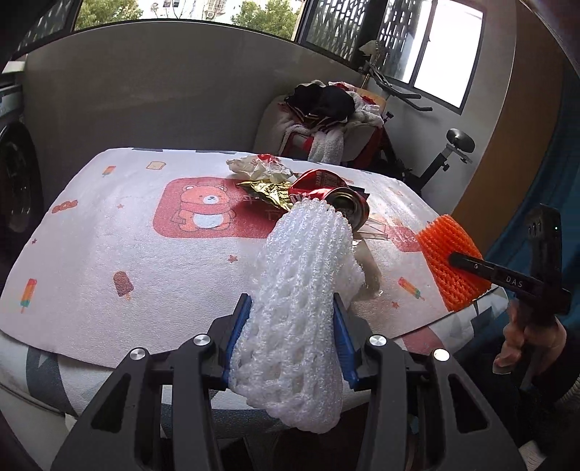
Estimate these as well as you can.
The point at x=251, y=412 lies at roughly 5.8 inches from the camera.
The z-distance from the camera to the point at x=170, y=74 is 27.8 inches.
The point at x=299, y=392 sits 3.0 inches from the camera.
